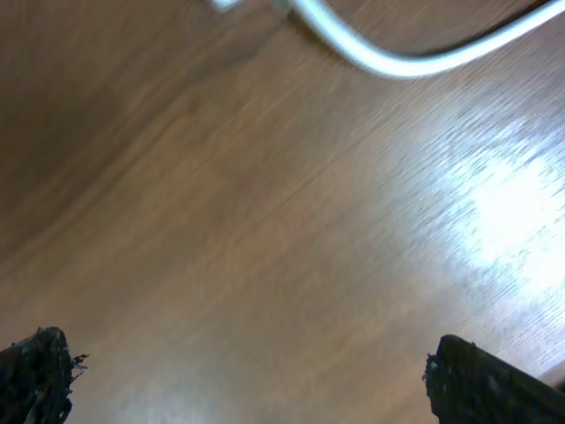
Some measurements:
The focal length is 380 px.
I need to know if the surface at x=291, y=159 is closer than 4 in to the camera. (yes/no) No
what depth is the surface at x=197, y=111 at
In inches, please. 8.3 in
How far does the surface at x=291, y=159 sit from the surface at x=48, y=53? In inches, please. 5.6 in
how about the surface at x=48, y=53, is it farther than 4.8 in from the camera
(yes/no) Yes
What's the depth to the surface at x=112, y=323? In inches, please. 9.4 in
